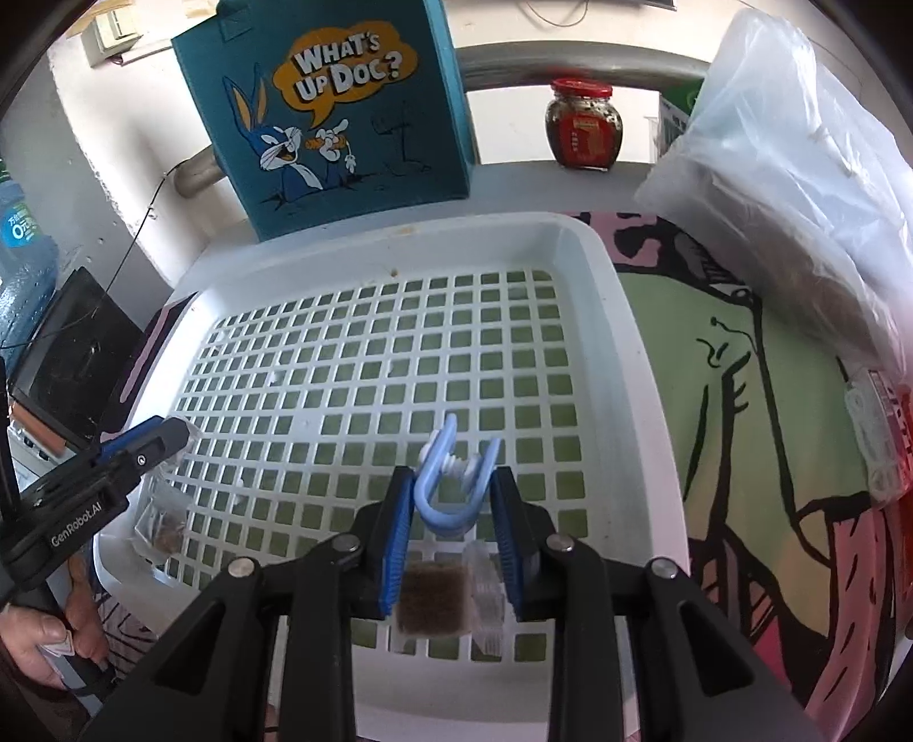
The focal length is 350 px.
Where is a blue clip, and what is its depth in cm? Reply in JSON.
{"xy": [439, 462], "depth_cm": 11.5}
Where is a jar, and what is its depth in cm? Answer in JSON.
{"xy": [581, 119], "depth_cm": 25.4}
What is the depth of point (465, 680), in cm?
9.2
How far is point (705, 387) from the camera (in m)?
0.145
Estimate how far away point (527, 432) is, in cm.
14.4
